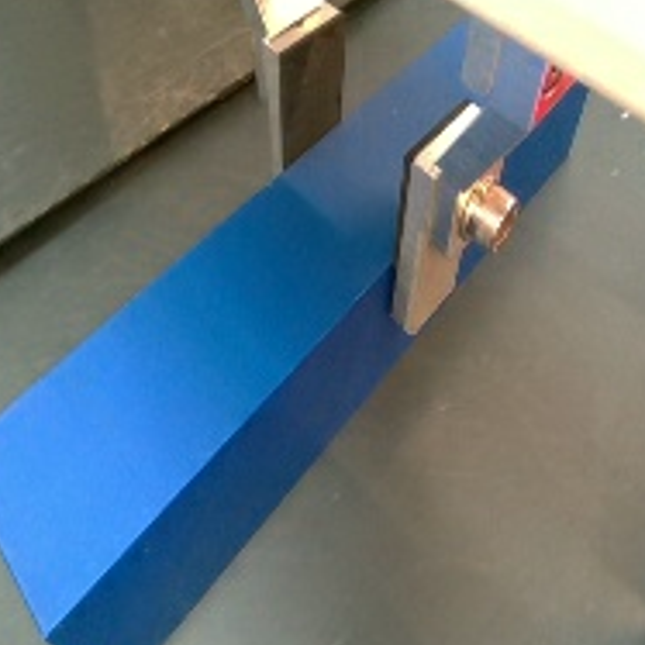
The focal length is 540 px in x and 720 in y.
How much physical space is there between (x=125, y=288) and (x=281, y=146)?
61 millimetres

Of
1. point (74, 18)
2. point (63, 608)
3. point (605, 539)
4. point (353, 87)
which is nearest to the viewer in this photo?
point (63, 608)

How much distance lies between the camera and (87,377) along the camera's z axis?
0.427 ft

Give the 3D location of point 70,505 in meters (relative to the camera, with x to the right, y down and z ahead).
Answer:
(-0.054, 0.029, 0.114)

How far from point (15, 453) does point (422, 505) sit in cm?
9.7

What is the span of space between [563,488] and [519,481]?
0.037ft

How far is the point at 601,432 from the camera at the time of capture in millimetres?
145

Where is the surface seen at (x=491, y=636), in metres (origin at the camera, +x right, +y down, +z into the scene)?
(0.038, 0.053, 0.120)

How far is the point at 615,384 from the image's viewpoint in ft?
0.501

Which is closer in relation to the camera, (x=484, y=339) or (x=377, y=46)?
(x=484, y=339)

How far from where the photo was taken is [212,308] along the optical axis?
0.464 ft

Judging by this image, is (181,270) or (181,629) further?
(181,270)

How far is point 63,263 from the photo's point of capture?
183 millimetres

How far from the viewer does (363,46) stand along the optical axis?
0.248 m

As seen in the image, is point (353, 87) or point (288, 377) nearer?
point (288, 377)

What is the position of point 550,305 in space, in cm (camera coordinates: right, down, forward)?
(7.1, -0.4, 16.8)

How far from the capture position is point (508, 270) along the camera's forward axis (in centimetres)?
17.6

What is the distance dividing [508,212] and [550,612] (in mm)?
70

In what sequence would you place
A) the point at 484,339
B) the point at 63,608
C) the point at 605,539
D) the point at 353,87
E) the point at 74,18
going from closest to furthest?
the point at 63,608 → the point at 605,539 → the point at 484,339 → the point at 74,18 → the point at 353,87

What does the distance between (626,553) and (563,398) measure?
0.035 m

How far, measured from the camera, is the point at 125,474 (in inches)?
4.66

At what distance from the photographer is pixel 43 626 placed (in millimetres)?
103

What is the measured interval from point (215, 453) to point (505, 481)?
2.92 inches
